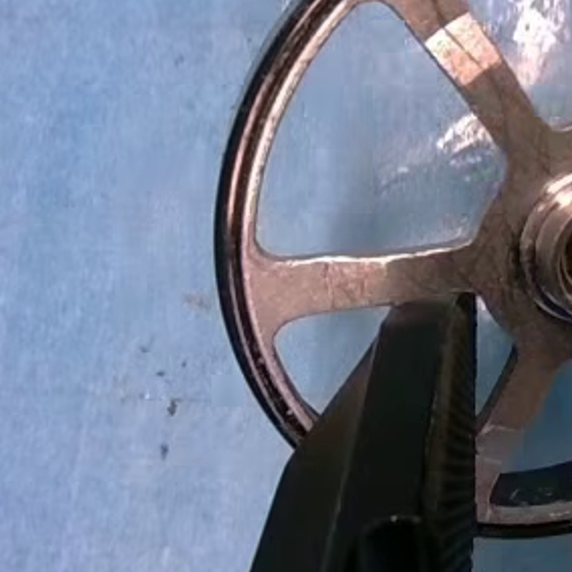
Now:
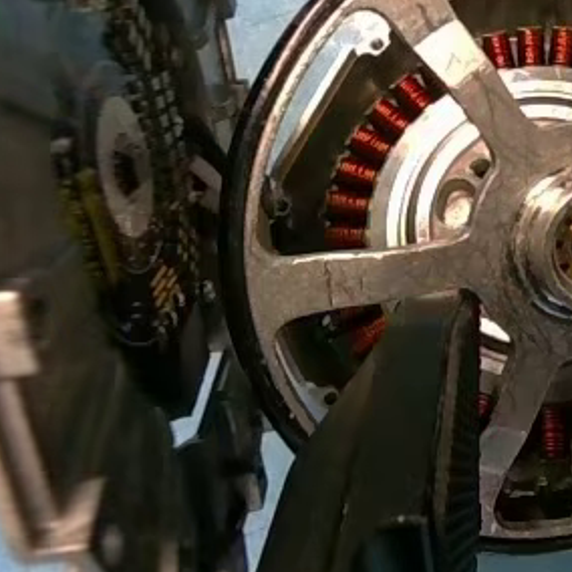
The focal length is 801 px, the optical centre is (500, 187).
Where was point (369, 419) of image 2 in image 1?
on the gripper
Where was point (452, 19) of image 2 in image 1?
moved
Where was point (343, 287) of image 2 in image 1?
moved
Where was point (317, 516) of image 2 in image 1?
on the gripper
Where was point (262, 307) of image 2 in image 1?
moved
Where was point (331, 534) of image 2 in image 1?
on the gripper
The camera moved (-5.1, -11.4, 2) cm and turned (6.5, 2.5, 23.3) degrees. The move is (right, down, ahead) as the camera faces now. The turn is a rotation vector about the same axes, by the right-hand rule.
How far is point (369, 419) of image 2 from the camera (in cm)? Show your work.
Match in image 1: it moves with the camera, so can't triangulate
Estimated depth ≈ 6.9 cm
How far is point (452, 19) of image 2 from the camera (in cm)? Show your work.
Match in image 1: it moved, so can't triangulate
Estimated depth ≈ 9.3 cm
